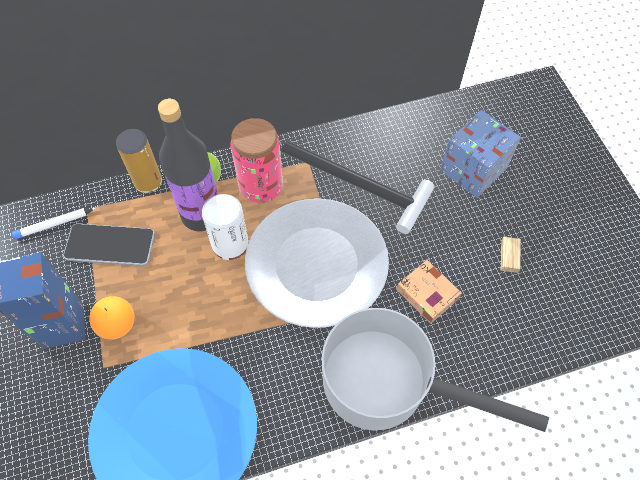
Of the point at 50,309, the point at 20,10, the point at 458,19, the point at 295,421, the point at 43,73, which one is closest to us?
the point at 50,309

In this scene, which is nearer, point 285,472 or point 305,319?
point 305,319

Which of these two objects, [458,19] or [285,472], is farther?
[285,472]

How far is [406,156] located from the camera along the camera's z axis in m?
1.26

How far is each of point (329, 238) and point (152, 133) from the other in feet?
2.31

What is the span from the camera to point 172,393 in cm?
103.6

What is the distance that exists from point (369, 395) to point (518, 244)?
382mm

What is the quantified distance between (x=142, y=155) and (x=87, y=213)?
16.8 cm

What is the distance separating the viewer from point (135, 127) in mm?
1606

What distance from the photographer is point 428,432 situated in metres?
1.88

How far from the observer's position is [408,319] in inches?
39.35

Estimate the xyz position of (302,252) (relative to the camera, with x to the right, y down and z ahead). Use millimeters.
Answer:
(-31, 22, 1153)

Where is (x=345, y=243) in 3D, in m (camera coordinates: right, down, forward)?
(0.046, 0.006, 1.162)

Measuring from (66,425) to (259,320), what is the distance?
0.34 m

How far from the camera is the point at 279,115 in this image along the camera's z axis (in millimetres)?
1739

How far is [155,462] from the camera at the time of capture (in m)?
0.99

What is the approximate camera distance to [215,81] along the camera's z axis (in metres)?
1.56
